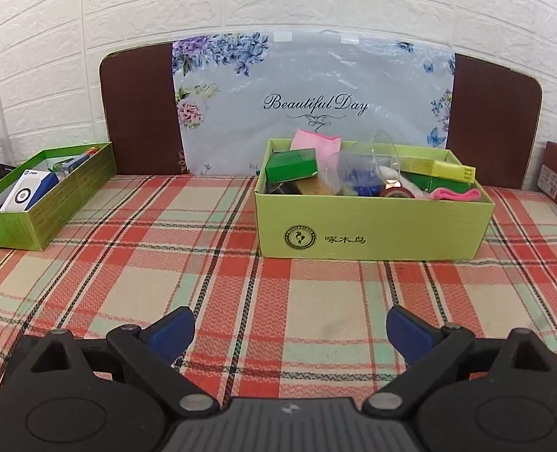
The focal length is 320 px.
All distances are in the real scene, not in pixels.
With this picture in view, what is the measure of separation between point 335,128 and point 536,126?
0.430 metres

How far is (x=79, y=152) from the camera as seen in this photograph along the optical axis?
59.9cm

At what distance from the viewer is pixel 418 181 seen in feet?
1.252

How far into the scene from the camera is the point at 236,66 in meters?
0.490

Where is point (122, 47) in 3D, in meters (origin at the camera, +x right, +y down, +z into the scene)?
(-0.306, -0.346, 0.496)

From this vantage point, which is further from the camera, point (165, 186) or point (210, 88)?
point (165, 186)

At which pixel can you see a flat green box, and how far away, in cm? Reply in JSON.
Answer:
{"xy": [36, 198], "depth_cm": 41.2}

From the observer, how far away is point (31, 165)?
56.4 centimetres

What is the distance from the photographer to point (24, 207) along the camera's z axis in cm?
39.2

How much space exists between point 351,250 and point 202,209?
0.238 metres

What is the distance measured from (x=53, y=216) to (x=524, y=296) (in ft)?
2.253

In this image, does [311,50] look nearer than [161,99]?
Yes

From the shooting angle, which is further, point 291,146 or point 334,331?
point 291,146

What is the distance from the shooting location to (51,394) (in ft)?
0.168

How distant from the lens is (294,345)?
0.925ft

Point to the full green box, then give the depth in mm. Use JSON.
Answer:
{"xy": [374, 226], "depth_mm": 347}

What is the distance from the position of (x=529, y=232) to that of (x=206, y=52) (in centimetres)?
62.4

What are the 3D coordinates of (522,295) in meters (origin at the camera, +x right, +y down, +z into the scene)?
(0.304, 0.086, 0.308)

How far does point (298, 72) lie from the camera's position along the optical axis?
48.9 cm
